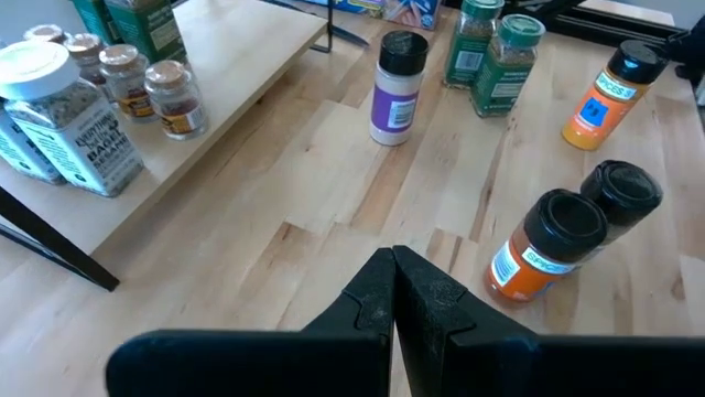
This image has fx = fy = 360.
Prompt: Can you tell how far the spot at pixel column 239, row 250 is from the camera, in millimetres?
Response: 315 mm.

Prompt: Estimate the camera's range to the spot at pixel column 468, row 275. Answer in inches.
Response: 12.4 in.

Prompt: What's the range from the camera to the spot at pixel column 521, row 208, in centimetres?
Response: 36.2 cm.

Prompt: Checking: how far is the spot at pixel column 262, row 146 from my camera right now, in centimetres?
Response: 39.4 cm.

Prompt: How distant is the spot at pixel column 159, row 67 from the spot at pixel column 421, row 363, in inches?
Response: 12.5 in.

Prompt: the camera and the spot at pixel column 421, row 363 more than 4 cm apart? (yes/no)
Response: Yes.

